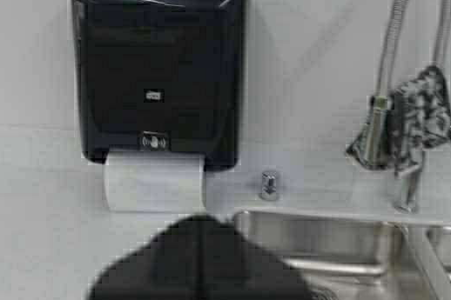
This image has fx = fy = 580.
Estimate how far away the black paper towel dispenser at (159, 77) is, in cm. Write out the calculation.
Actual span ≈ 29.1 cm
Edge pixels: (78, 77), (241, 77)
Span in pixels = 241 - 78 = 163 px
Distance from the camera = focal length * actual span / span in pixels = 580 * 29.1 / 163 = 103.5 cm
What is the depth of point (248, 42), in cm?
114.4
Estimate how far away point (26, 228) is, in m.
1.071
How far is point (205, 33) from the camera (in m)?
0.972
